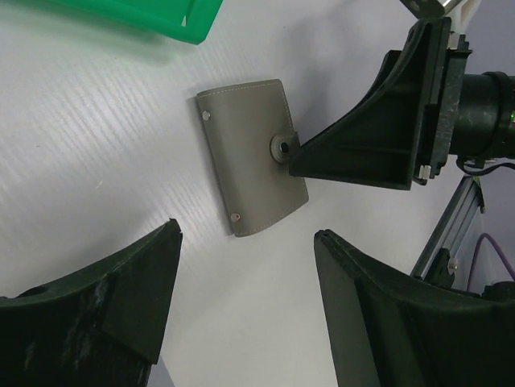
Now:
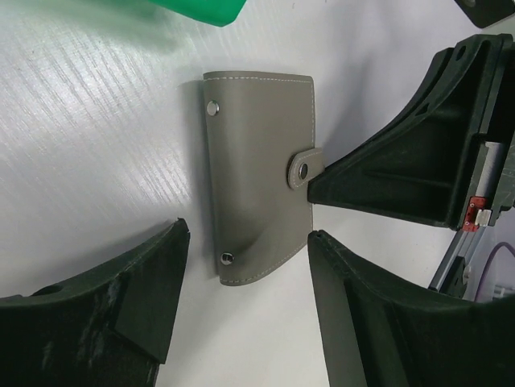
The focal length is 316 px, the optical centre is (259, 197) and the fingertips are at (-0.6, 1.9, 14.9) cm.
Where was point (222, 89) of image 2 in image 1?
[211, 101]
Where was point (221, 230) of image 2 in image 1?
[229, 197]
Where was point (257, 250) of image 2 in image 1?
[258, 208]
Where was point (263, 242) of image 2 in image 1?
[261, 203]
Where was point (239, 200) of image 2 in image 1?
[237, 176]
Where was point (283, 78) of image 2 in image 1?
[256, 84]
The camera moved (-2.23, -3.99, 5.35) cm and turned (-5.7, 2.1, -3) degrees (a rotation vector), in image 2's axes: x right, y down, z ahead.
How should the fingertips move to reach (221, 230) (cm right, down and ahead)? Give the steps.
In image 1: (229, 197)
Lens distortion: small
Without the rotation = (229, 197) rotated by (5.7, -2.1, 3) degrees = (218, 164)
Shift in y = 164 − 230 = -66 px
Pixels from centre = 164 − 197 = -33 px
Depth = (focal length × move down − pixels from centre × move ahead) ÷ shift = (316 × (-3.99) − (-33) × 5.35) ÷ (-66) = (-1260.84 − (-176.55)) ÷ (-66) = -1084.29 ÷ (-66) = 16.4 cm
Right of the camera = (x − centre x) × depth ÷ focal length = (221 − 259) × 16.4 ÷ 316 = -2.0 cm
Down from the camera = (y − centre y) × depth ÷ focal length = (230 − 197) × 16.4 ÷ 316 = 1.7 cm
From the fingertips = (right, down, depth) − fingertips = (-2.0, 1.7, 16.4) − (-0.6, 1.9, 14.9) = (-1.4, -0.2, 1.5) cm
Between the fingers? maybe
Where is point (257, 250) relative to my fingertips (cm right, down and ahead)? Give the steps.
In image 1: (258, 208)
Lens distortion: small
Without the rotation = (258, 208) rotated by (5.7, -2.1, 3) degrees = (247, 176)
Shift in y = 176 − 250 = -74 px
Pixels from centre = 176 − 197 = -21 px
Depth = (focal length × move down − pixels from centre × move ahead) ÷ shift = (316 × (-3.99) − (-21) × 5.35) ÷ (-74) = (-1260.84 − (-112.35)) ÷ (-74) = -1148.49 ÷ (-74) = 15.5 cm
Right of the camera = (x − centre x) × depth ÷ focal length = (257 − 259) × 15.5 ÷ 316 = -0.1 cm
Down from the camera = (y − centre y) × depth ÷ focal length = (250 − 197) × 15.5 ÷ 316 = 2.6 cm
From the fingertips = (right, down, depth) − fingertips = (-0.1, 2.6, 15.5) − (-0.6, 1.9, 14.9) = (0.5, 0.7, 0.6) cm
Between the fingers? yes
